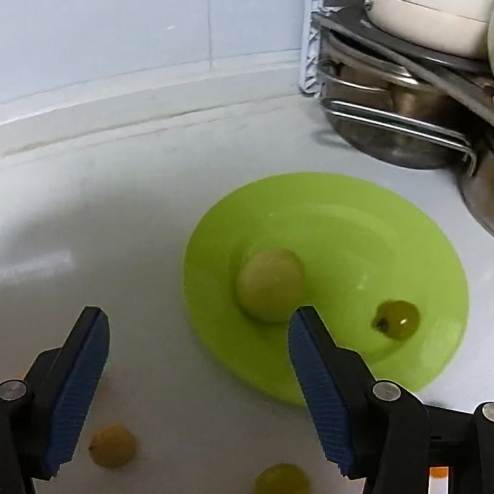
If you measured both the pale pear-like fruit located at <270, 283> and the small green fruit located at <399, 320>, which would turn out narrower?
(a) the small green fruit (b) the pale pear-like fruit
(a) the small green fruit
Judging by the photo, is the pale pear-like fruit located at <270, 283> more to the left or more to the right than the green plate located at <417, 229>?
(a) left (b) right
(a) left
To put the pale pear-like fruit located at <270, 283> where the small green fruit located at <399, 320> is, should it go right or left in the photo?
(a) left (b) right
(b) right
